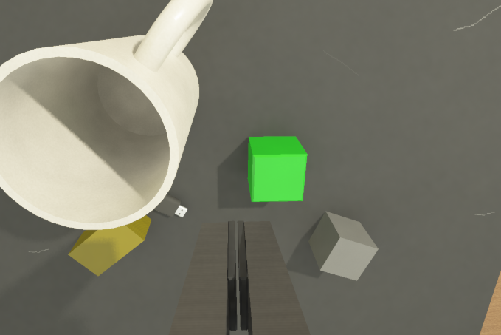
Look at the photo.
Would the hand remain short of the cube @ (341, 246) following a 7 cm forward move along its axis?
yes
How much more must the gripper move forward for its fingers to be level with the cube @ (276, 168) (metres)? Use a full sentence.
Looking down the gripper's axis, the fingertips are behind the cube @ (276, 168) by 0.092 m.
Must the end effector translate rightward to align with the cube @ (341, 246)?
yes
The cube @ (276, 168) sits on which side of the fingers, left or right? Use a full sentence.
To grasp the cube @ (276, 168), the jaws have to slide right.
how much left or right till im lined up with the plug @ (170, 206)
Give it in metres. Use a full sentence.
Relative to the jaws, the side-to-side position of the plug @ (170, 206) is 0.046 m to the left.
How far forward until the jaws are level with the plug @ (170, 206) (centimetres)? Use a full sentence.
In the pointing direction, the distance still to close between the jaws and the plug @ (170, 206) is 11.7 cm.
